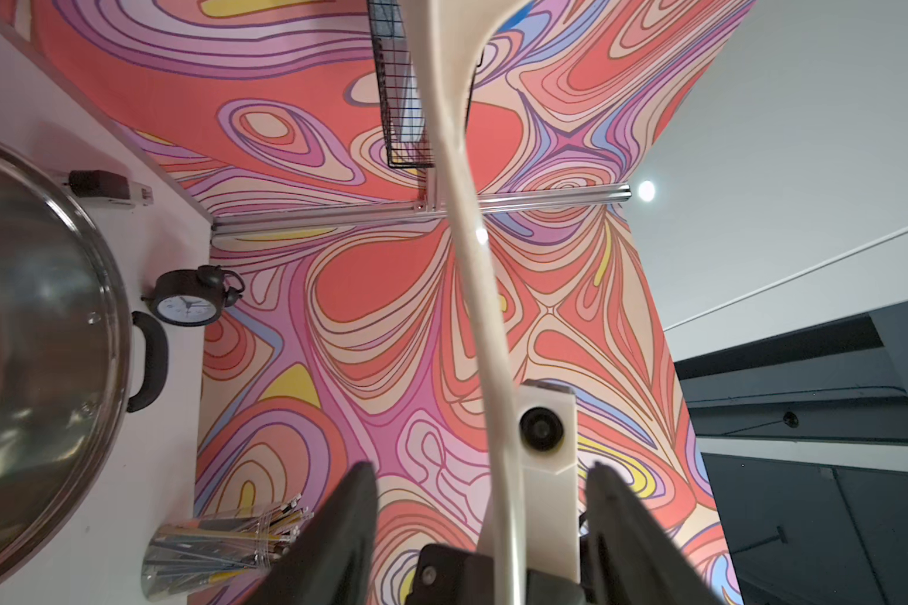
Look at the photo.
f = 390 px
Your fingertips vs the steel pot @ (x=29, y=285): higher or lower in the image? lower
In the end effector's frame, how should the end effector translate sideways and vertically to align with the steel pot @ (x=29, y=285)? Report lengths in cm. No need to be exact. 37 cm to the left, then 7 cm down
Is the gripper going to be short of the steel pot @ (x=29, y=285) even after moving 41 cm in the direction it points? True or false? false
